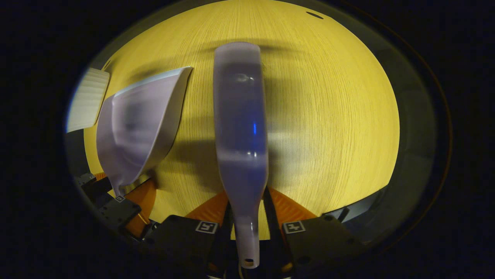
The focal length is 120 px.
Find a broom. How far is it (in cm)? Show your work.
Location: (240, 116)
Edge pixels: (217, 162), (268, 158)
Span in pixels = √((268 − 217)² + (162 − 158)²) = 51 px
Real span ≈ 3.8 cm
Distance from the camera = focal length × real span ÷ span in pixels = 120 × 3.8 ÷ 51 = 8.9 cm
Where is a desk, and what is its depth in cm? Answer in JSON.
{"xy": [329, 116], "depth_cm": 12.4}
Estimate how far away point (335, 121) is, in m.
0.124
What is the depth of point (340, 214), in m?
0.139
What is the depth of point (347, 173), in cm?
13.3
